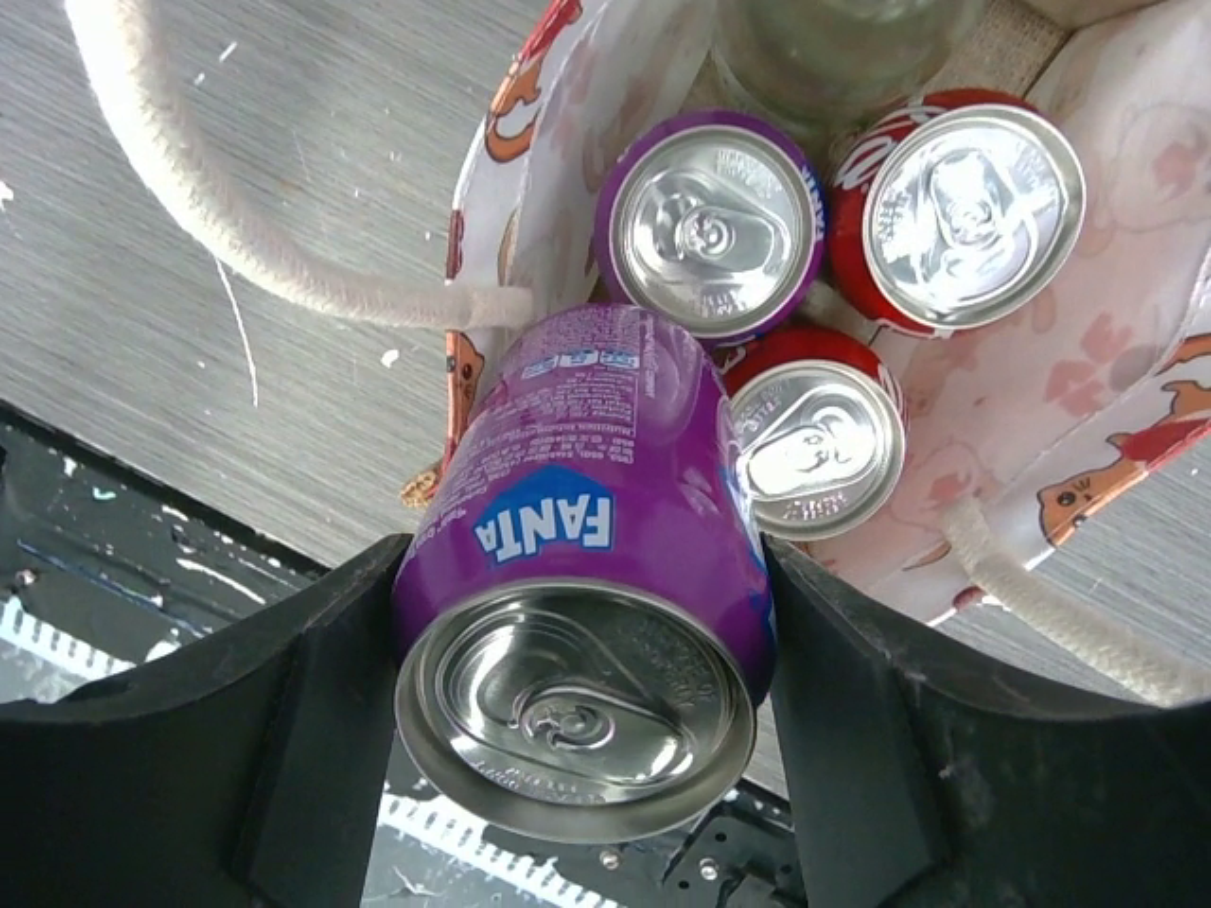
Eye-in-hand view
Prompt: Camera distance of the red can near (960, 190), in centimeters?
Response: Its depth is about 18.5 centimeters.

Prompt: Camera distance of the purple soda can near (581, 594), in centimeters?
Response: Its depth is about 10.1 centimeters.

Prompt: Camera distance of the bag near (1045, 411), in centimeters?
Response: Its depth is about 21.9 centimeters.

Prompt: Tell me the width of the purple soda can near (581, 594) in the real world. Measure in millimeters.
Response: About 57 millimeters, judging by the image.

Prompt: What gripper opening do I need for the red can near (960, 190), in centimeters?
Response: Roughly 6.1 centimeters.

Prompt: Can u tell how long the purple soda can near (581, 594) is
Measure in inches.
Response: It measures roughly 4.3 inches.

